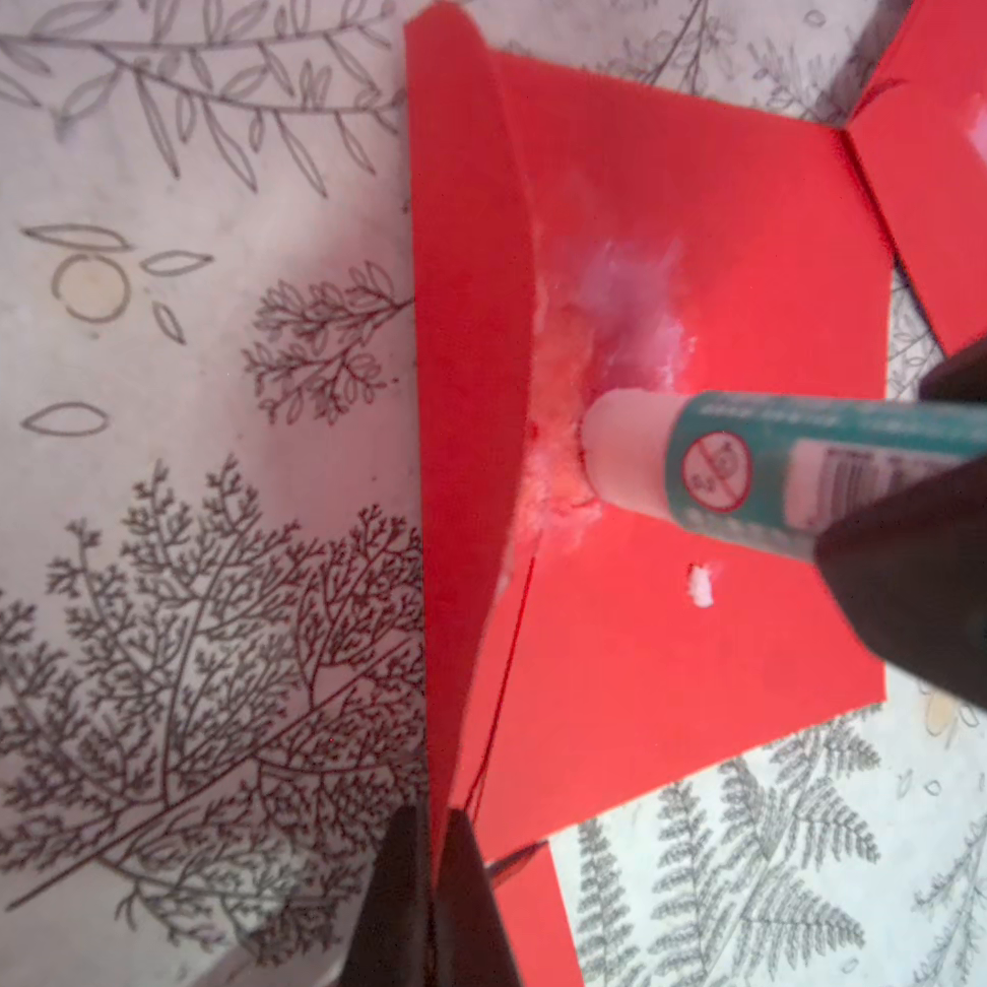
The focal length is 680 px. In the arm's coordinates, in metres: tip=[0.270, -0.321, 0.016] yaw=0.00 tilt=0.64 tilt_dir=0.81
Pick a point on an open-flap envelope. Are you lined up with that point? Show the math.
Open-flap envelope: at (645, 238)
Spot straight below the gripper: (436, 816)
Offset right in the picture: about 0.034 m
Offset up in the picture: about 0.081 m
Picture right, in the arm's axes = (cos(yaw), sin(yaw)) = (cos(0.00), sin(0.00)) = (1.000, 0.000)
Picture up, in the arm's axes = (-sin(yaw), cos(yaw)) = (0.000, 1.000)
Move = offset right * picture right + offset up * picture up = 0.034 * (1.000, 0.000) + 0.081 * (0.000, 1.000) = (0.034, 0.081) m
New position = tip + move = (0.270, -0.321) + (0.034, 0.081) = (0.304, -0.240) m
Length of the move = sqrt(0.034^2 + 0.081^2) = 0.088 m
Lined up (within 0.02 m)? 0.088 >= 0.02, so no
